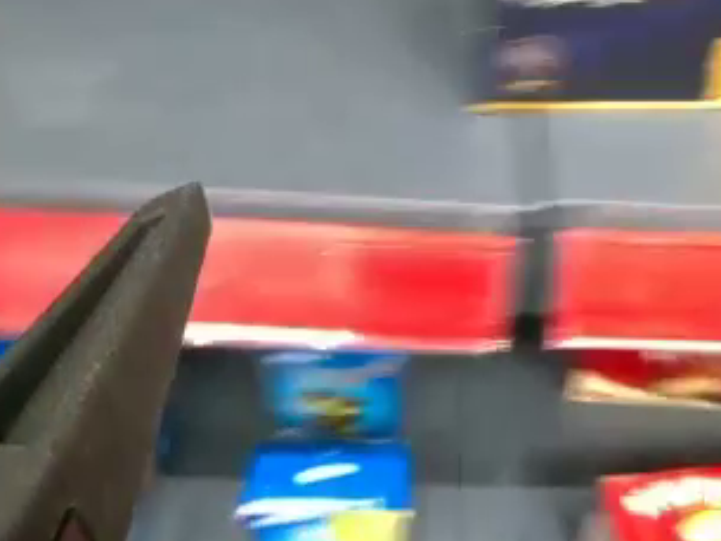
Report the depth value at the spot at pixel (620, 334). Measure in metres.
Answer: 0.239 m
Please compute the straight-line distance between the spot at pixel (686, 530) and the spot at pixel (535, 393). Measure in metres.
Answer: 0.197 m
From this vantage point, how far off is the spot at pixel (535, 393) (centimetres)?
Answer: 64.1 cm
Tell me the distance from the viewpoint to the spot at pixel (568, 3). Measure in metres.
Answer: 0.234 m
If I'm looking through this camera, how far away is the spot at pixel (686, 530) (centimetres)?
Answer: 45.9 cm
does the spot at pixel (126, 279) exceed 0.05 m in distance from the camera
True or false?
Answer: True
